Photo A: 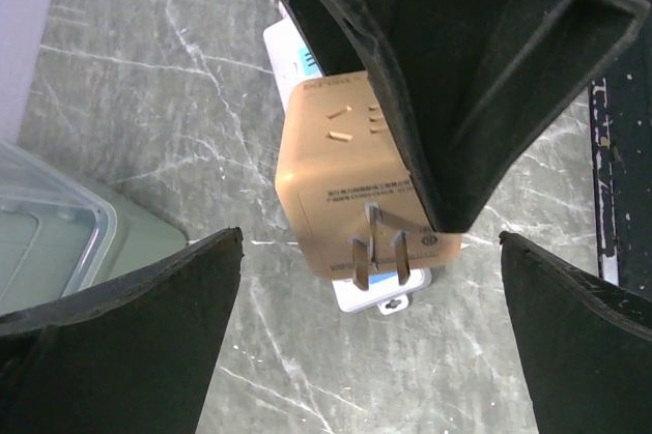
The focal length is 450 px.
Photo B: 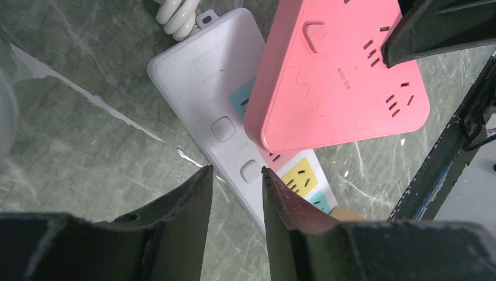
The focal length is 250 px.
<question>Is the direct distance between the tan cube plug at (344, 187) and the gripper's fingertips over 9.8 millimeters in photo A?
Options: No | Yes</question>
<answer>Yes</answer>
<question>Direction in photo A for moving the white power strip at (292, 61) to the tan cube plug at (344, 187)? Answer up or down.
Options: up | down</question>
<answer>down</answer>
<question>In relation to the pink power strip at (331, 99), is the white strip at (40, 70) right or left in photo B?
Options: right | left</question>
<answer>left</answer>
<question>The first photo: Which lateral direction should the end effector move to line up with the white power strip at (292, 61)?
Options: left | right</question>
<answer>left</answer>
